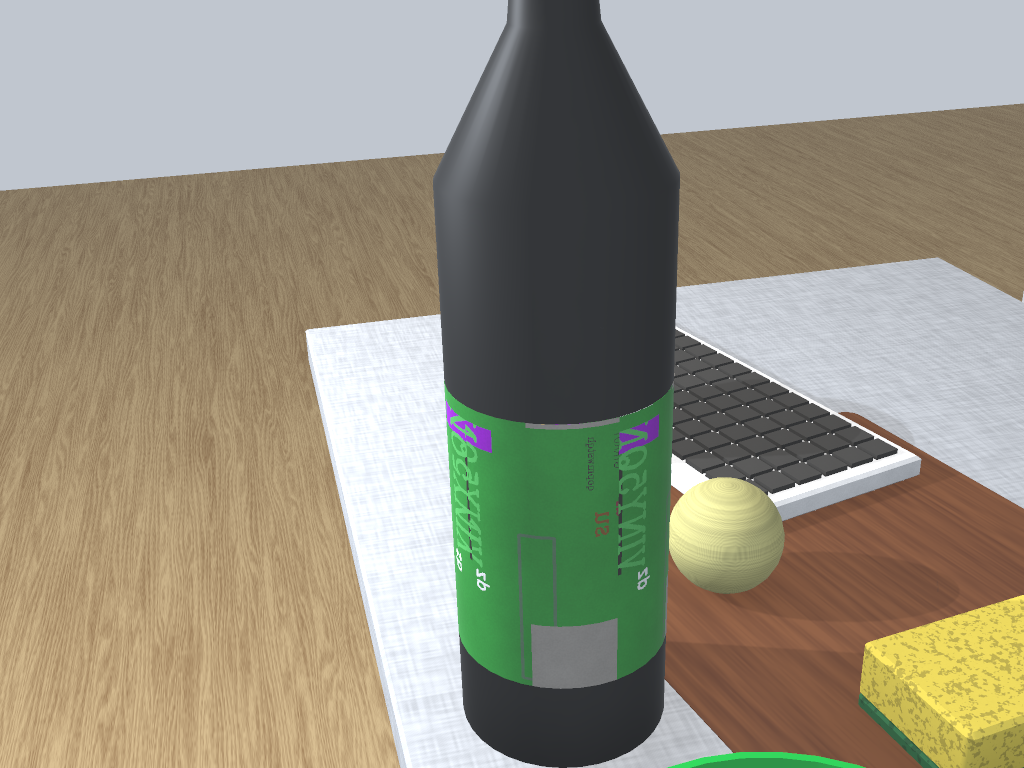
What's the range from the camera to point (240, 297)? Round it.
338 cm.
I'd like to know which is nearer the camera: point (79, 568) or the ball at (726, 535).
The ball at (726, 535).
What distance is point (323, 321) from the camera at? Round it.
318 cm.
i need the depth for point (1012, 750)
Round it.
45 cm.
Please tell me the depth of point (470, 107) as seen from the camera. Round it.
40 cm.
